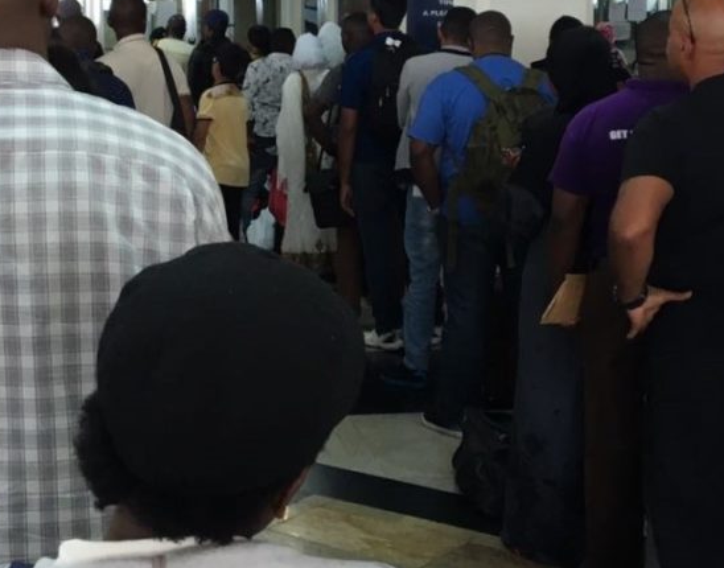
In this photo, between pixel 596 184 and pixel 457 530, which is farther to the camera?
pixel 457 530

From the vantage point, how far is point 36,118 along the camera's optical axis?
1.58 metres

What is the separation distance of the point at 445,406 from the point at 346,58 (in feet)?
6.48

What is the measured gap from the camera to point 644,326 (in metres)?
3.30

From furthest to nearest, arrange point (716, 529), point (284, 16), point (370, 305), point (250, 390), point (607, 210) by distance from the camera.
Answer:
point (284, 16) → point (370, 305) → point (607, 210) → point (716, 529) → point (250, 390)

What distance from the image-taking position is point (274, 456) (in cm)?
110

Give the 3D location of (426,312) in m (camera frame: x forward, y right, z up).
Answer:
(6.46, 0.29, -0.13)

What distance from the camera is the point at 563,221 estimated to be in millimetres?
3883

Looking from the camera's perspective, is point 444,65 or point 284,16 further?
point 284,16

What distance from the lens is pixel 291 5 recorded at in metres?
21.6

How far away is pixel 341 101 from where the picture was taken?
6711 mm

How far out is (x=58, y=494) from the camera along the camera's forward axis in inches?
63.8

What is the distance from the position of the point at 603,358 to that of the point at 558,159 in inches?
22.2

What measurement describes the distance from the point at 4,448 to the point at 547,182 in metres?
2.91

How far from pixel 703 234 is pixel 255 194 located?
18.0 feet

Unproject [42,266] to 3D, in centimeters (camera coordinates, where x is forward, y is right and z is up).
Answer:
(158, -36, 2)

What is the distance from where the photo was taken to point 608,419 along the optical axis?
3906 millimetres

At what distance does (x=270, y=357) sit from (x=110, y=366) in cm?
13

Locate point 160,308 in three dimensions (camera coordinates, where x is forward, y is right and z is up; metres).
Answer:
(1.08, -0.15, -0.02)

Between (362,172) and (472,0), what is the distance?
5.27 m

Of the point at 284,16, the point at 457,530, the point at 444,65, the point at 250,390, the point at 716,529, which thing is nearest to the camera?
the point at 250,390

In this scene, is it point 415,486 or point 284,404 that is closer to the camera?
point 284,404

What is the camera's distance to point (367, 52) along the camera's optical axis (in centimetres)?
668
